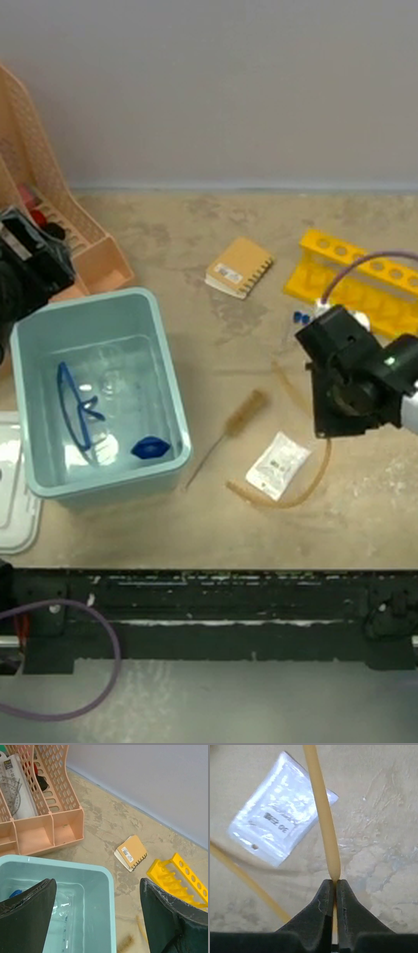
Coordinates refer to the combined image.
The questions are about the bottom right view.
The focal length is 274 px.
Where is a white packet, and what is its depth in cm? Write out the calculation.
Location: (280, 818)
Endpoints: (254, 792), (308, 831)
Apparent size = √((308 - 254)² + (831 - 792)²) = 67 px
Physical size ≈ 5.8 cm
Distance from the camera = focal length · physical size / apparent size = 274 · 5.8 / 67 = 23.7 cm
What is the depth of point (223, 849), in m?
0.268
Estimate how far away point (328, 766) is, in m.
0.226
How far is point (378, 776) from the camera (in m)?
0.228
